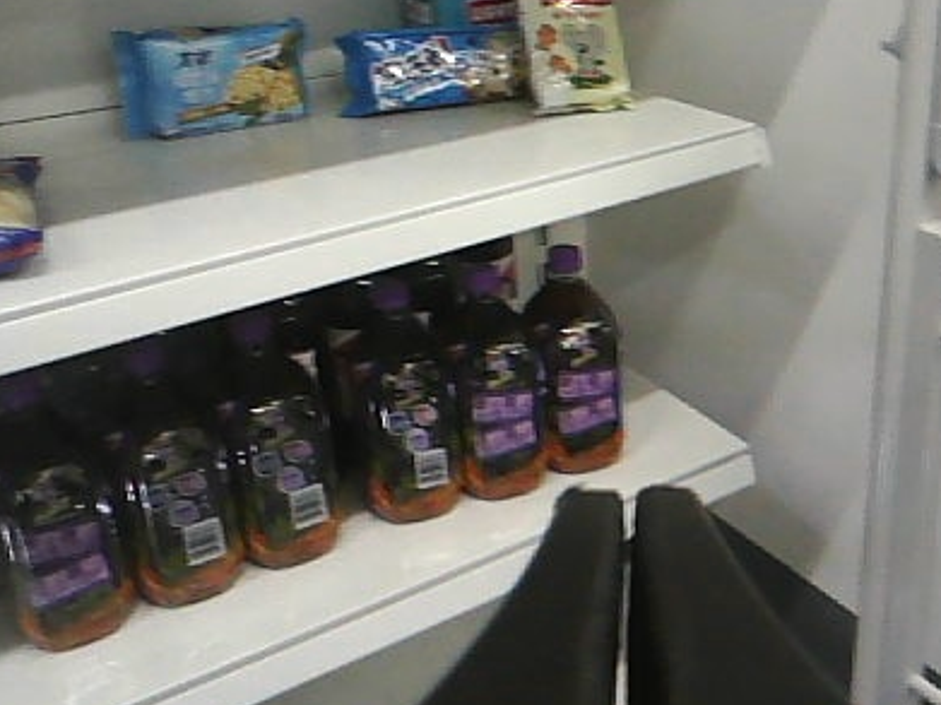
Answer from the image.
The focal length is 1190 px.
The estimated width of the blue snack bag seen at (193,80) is 8.8 cm.
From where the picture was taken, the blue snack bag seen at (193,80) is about 99.1 cm away.
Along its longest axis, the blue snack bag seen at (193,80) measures 14.5 cm.
